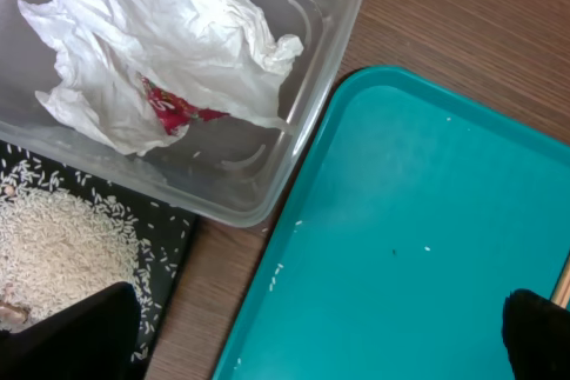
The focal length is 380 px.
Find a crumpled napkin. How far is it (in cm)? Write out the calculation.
Pixel: (169, 38)
Endpoints: (54, 67), (271, 36)
Span in pixels = √((271 − 54)² + (67 − 36)²) = 219 px
Physical span ≈ 16.3 cm
Depth = focal length × physical span / span in pixels = 380 × 16.3 / 219 = 28.3 cm
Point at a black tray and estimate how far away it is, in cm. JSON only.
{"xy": [163, 264], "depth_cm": 32.4}
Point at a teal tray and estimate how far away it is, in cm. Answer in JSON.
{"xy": [440, 215], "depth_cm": 34.4}
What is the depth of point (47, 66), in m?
0.300
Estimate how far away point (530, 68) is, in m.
0.343
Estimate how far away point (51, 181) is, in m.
0.309
